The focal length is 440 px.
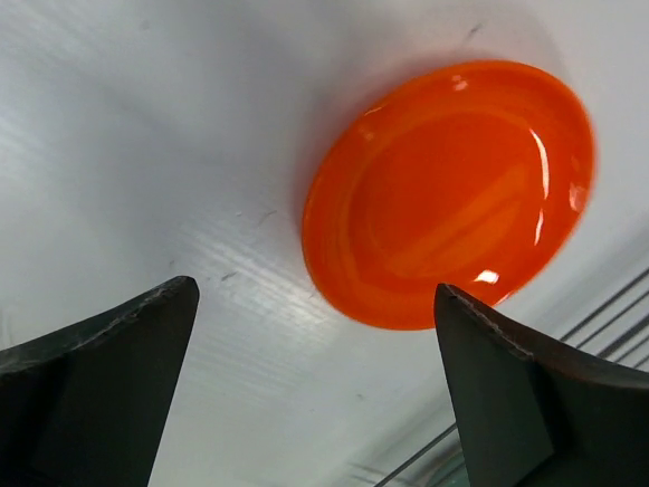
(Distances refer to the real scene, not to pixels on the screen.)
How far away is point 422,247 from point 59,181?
0.173m

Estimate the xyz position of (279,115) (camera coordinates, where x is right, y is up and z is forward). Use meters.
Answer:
(-0.019, 0.053, 0.183)

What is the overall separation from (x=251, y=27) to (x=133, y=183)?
7.9 cm

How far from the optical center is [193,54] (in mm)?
163

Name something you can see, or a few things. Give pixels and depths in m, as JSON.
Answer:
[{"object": "orange-red plate", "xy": [454, 193], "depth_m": 0.224}]

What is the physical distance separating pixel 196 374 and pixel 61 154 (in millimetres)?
140

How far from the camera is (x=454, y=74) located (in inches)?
7.36

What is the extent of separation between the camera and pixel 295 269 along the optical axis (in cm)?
22.9

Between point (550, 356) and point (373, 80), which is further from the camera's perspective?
point (373, 80)

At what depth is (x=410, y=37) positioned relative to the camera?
17.9 cm

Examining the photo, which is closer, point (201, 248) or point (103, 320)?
point (103, 320)

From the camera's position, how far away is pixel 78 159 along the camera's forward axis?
6.78 inches

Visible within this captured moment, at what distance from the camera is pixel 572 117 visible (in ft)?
0.707

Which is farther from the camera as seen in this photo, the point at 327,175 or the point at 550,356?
the point at 327,175

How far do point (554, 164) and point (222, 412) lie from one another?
0.796ft

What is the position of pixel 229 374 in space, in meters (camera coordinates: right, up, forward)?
(-0.056, -0.077, 0.259)

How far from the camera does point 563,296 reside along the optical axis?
0.299 m

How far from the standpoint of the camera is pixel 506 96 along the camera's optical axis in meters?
0.202
